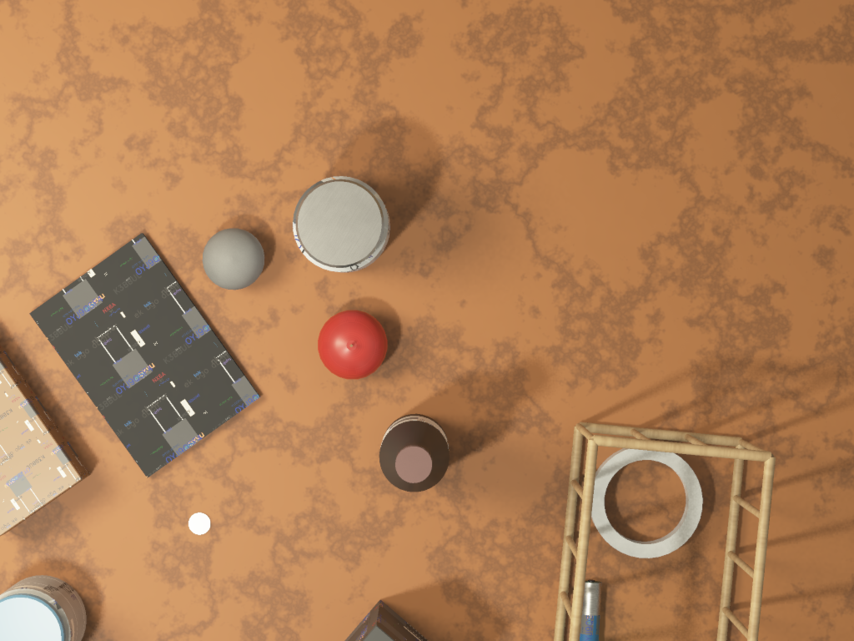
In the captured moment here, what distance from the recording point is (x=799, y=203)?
7.536ft

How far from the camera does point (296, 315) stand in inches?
90.50

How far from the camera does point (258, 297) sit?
2298 millimetres

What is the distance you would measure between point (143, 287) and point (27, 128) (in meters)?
0.178

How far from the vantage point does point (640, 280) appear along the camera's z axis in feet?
7.540

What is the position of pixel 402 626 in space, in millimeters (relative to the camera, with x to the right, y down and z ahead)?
(-22, 271, 2250)

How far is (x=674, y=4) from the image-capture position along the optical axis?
7.528ft

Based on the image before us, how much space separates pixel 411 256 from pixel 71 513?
38.7cm

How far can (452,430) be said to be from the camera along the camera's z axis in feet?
7.546

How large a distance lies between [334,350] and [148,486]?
8.60 inches

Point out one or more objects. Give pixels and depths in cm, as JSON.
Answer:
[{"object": "coin", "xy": [199, 523], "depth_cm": 229.9}, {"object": "ball", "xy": [233, 259], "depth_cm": 224.2}]

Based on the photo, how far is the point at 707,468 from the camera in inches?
90.57

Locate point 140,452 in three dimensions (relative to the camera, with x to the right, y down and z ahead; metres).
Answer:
(-0.259, 0.119, 2.290)

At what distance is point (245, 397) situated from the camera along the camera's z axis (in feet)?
7.511

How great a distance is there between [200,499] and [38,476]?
0.498 feet
